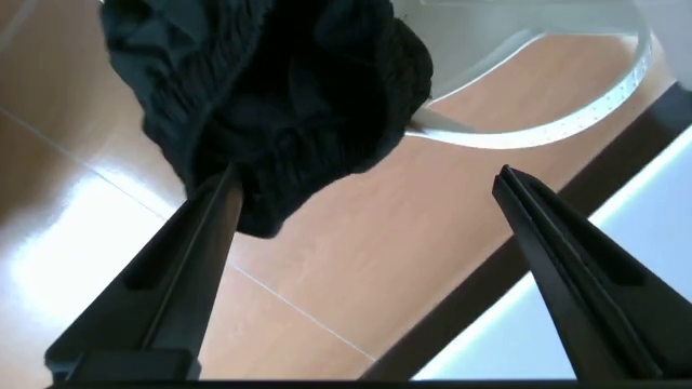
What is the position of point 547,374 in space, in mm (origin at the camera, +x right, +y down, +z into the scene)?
(315, 279, 541)

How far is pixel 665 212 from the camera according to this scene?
1.831ft

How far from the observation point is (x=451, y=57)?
0.33 m

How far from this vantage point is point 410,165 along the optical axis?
63.1cm

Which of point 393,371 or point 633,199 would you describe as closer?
point 633,199

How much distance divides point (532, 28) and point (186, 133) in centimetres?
28.0

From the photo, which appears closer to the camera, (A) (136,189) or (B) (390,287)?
(A) (136,189)

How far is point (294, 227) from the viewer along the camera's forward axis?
0.63 meters

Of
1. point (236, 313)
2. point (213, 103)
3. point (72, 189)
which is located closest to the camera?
point (213, 103)

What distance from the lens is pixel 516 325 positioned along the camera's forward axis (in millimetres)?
627

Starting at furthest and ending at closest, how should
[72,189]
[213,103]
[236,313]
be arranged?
1. [236,313]
2. [72,189]
3. [213,103]

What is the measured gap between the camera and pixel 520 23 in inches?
11.89

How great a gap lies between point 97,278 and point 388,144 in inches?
24.85

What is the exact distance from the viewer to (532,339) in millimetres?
588

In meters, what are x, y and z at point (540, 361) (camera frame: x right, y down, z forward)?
(0.311, 0.266, 0.556)

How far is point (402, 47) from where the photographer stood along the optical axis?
0.556ft

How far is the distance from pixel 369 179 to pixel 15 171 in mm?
552

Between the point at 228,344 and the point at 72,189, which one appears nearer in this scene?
the point at 72,189

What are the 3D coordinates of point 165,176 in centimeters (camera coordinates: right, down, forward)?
(-28.7, -2.9, 56.5)

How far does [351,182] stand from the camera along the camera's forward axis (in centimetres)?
61.8

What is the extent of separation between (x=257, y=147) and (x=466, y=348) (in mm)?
618

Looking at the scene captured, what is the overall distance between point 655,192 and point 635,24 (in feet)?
1.65

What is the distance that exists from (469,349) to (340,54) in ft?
2.14
